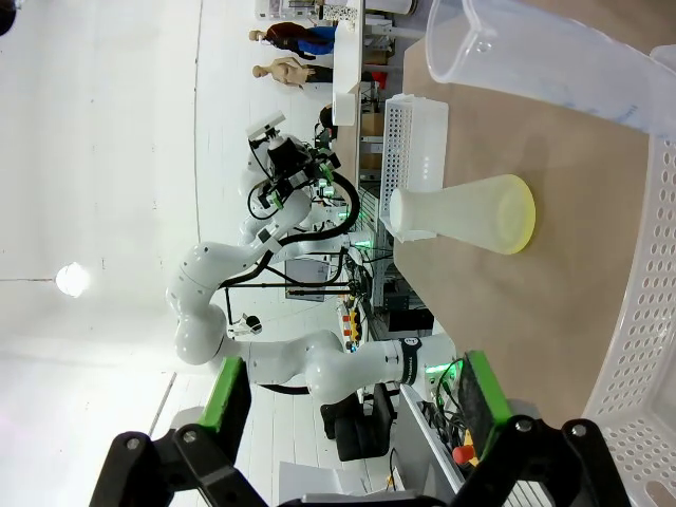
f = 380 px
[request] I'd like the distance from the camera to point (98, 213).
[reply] Looks like 3.98 m.
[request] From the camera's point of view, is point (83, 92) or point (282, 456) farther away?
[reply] Point (83, 92) is further.
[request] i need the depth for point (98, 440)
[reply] I'd estimate 2.47 m.
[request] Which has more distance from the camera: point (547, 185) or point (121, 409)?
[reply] My answer is point (121, 409).
